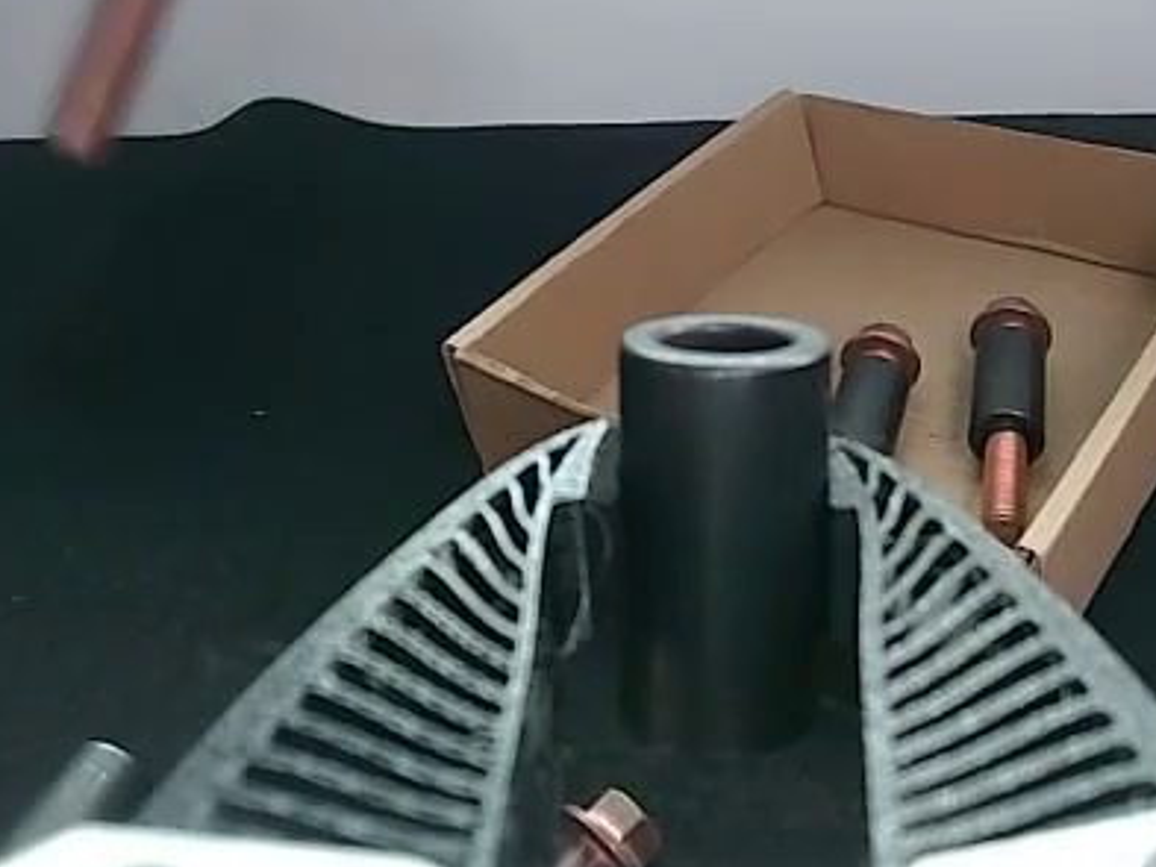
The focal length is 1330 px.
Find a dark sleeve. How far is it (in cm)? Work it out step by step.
Location: (725, 574)
Edge pixels: (725, 315), (725, 750)
Size in pixels = 750 - 315 = 435 px
Actual size ≈ 4.0 cm
Distance = focal length · actual size / size in pixels = 1330 · 4.0 / 435 = 12.2 cm
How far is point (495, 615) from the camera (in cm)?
10.3
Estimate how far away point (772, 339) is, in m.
0.127
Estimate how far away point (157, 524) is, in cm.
36.4
